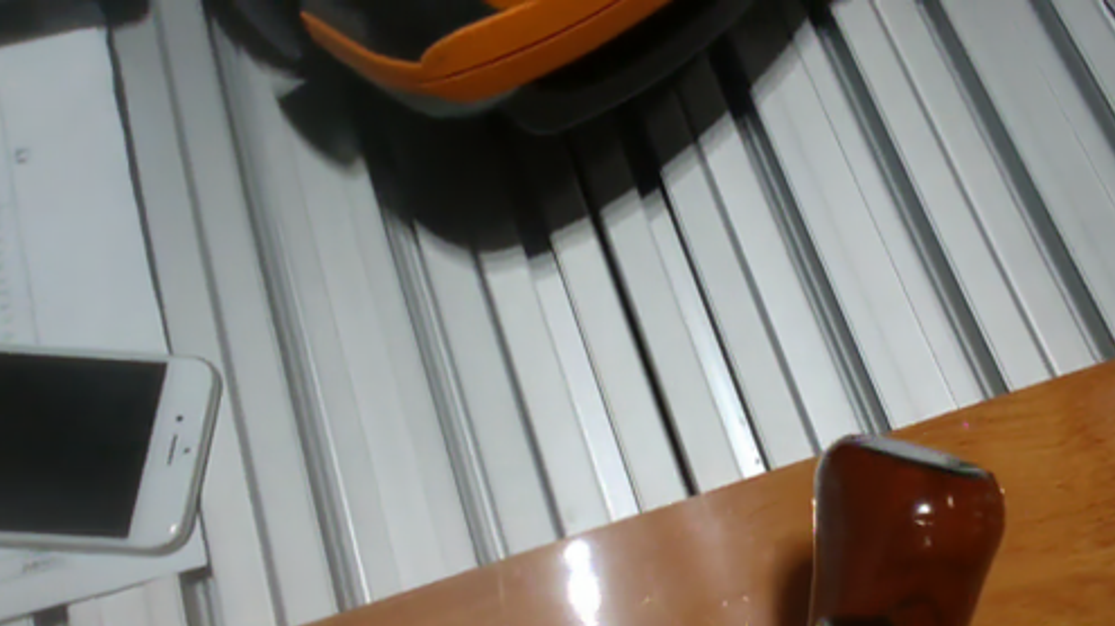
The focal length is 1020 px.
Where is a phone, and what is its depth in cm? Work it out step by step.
Pixel: (82, 426)
Endpoints: (75, 550), (86, 355)
Size in the image = sqrt((86 - 75)^2 + (550 - 355)^2) = 195 px
True size: about 6.7 cm
Distance from the camera = focal length * true size / size in the image = 1020 * 6.7 / 195 = 35.0 cm
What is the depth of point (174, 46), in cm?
39.4
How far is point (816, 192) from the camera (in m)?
0.386
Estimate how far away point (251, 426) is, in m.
0.344
